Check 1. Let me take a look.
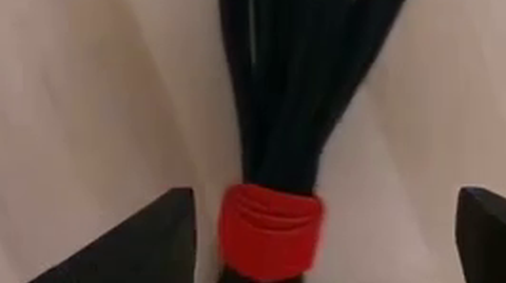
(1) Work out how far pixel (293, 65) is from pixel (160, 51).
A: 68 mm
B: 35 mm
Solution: B
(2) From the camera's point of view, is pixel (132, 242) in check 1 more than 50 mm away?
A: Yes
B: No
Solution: A
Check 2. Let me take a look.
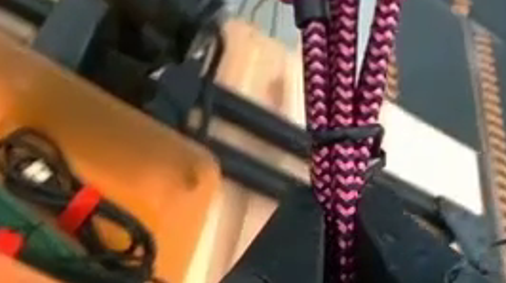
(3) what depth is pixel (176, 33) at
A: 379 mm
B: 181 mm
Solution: A
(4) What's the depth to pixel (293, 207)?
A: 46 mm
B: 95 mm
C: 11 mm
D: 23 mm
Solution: B
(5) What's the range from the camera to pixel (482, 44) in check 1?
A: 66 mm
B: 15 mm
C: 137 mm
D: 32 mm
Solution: C
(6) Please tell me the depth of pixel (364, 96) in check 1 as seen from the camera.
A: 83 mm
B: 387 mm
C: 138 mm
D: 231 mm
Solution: C
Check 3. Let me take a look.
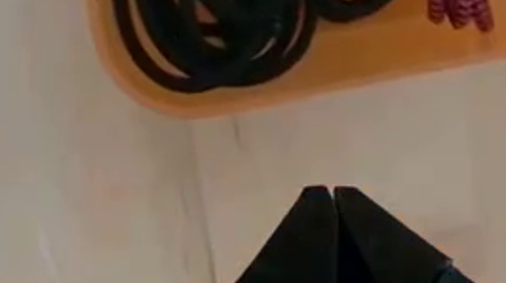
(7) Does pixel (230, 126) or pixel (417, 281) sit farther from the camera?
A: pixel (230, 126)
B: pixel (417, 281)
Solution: A
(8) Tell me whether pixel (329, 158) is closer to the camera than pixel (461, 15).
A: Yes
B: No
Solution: B
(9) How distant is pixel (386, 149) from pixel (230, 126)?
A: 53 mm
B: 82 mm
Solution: A
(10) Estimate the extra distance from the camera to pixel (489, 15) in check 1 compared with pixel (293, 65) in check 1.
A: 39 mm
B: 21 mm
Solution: B
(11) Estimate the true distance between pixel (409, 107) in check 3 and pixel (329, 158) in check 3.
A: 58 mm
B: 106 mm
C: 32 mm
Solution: C
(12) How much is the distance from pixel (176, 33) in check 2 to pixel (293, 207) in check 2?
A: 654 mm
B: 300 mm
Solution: B
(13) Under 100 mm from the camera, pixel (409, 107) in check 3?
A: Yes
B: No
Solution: B
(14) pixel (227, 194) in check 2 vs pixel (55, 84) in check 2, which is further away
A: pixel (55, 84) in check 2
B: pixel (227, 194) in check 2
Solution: B
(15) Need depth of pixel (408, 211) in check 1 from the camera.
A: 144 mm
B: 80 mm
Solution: A
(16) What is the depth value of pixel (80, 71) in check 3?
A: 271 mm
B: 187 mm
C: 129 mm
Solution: B
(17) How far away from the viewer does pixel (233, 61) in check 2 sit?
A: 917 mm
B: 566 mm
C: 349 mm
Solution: B
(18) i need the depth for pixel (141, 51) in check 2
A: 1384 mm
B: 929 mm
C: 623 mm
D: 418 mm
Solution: D
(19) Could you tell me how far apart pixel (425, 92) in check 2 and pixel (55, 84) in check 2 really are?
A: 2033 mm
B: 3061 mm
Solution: A
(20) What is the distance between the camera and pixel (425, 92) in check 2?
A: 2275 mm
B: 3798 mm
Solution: A
